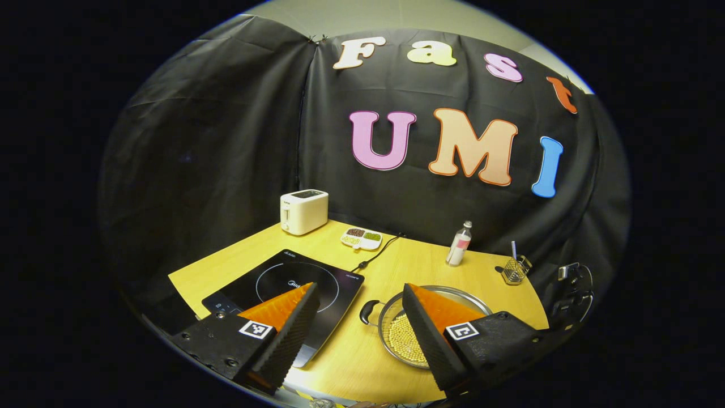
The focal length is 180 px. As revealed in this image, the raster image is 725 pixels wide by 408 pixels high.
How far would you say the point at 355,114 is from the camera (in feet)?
2.301

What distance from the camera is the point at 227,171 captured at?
55.9cm

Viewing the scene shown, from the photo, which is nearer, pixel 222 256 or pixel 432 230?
pixel 222 256

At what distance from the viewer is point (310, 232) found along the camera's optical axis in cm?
72.0

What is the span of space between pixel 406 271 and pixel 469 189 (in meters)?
0.410

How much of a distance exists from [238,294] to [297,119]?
2.873ft

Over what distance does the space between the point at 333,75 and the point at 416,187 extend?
76.8 centimetres

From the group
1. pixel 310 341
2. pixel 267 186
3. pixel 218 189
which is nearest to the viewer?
pixel 310 341

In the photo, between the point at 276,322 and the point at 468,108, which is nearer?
the point at 276,322

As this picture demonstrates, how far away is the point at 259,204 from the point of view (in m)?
0.727

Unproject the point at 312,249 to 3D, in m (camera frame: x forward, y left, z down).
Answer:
(0.603, 0.175, 0.163)

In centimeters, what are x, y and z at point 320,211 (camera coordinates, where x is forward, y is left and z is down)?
(72.6, 17.4, 1.4)

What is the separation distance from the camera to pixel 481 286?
1.435 feet

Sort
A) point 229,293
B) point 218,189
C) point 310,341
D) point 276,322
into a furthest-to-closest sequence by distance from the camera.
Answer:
point 218,189
point 229,293
point 310,341
point 276,322

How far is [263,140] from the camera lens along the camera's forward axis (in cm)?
66.0

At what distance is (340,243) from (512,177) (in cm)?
71.9

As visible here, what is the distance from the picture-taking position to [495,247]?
2.032 feet

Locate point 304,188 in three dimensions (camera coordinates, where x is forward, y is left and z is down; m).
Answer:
(0.893, 0.301, -0.115)

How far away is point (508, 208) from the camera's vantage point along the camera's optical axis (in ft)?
1.784

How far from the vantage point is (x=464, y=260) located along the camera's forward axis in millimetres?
591

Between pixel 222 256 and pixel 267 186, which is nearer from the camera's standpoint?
pixel 222 256

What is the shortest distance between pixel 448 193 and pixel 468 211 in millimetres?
115

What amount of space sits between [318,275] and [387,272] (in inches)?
8.70
